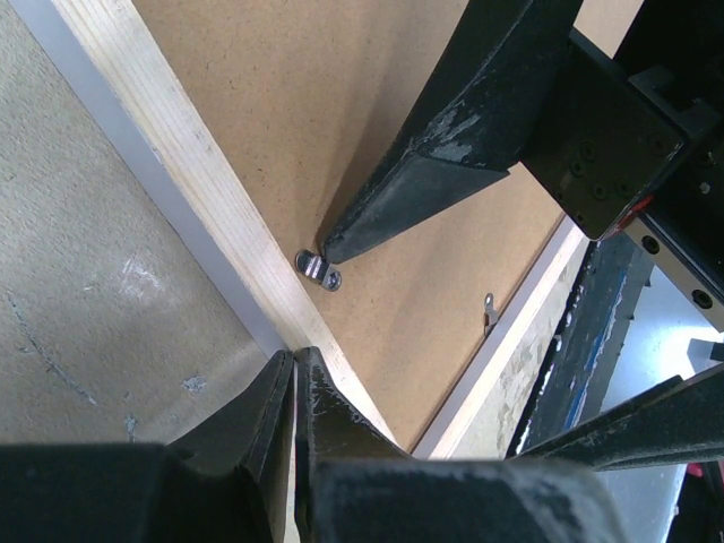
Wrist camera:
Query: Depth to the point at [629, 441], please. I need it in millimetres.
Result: about 103 mm
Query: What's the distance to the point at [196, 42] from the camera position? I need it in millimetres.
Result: about 122 mm
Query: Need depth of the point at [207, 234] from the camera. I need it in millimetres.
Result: about 120 mm
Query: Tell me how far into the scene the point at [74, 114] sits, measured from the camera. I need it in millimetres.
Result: about 111 mm
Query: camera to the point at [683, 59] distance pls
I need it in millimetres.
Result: about 126 mm
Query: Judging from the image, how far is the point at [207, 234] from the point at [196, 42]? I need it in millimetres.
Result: about 50 mm
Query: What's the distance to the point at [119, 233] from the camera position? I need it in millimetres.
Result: about 122 mm
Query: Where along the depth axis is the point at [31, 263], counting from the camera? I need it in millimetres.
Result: about 108 mm
